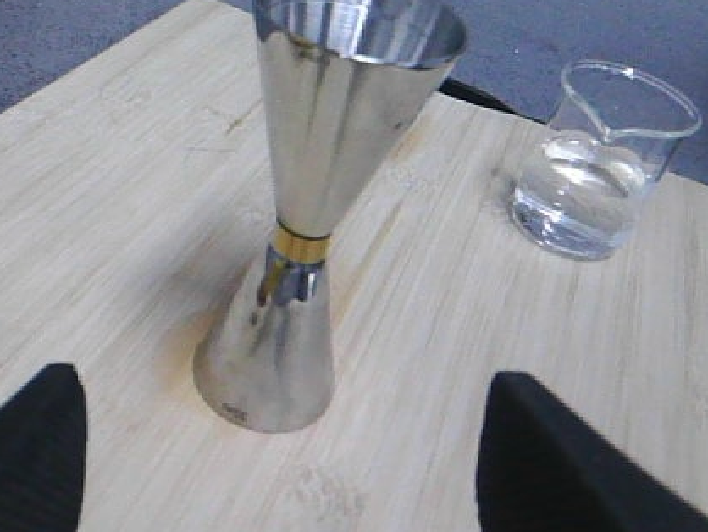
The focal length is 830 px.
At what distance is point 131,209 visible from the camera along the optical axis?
28.1 cm

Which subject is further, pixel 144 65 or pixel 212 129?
pixel 144 65

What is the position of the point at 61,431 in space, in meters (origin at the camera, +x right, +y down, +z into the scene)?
(-0.036, 0.020, 0.103)

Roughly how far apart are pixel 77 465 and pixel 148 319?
0.455 feet

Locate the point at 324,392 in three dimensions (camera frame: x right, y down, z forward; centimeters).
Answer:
(-0.8, 3.5, 23.7)

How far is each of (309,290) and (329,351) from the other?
3.0cm

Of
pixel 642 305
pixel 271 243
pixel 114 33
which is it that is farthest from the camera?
pixel 114 33

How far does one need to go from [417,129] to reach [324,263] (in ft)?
0.57

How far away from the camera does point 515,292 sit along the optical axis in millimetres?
300

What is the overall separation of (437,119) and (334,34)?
200 mm

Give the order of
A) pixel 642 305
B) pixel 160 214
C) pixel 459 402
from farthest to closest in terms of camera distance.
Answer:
pixel 642 305 → pixel 160 214 → pixel 459 402

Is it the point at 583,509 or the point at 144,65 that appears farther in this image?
the point at 144,65

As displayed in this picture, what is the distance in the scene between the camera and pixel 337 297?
27.5 centimetres

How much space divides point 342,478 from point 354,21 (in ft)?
0.38

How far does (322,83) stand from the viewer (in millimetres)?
163

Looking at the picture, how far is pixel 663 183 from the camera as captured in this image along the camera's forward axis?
38.7 cm

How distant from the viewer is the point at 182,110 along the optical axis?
1.097 ft

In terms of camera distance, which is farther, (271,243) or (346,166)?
(271,243)

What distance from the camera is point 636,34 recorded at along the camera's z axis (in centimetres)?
58.0

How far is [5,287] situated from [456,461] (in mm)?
138

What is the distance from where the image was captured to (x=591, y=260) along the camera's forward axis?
1.068ft

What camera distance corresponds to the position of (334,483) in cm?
22.3

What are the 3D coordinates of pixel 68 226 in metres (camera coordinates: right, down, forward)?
(-0.093, -0.013, 0.267)
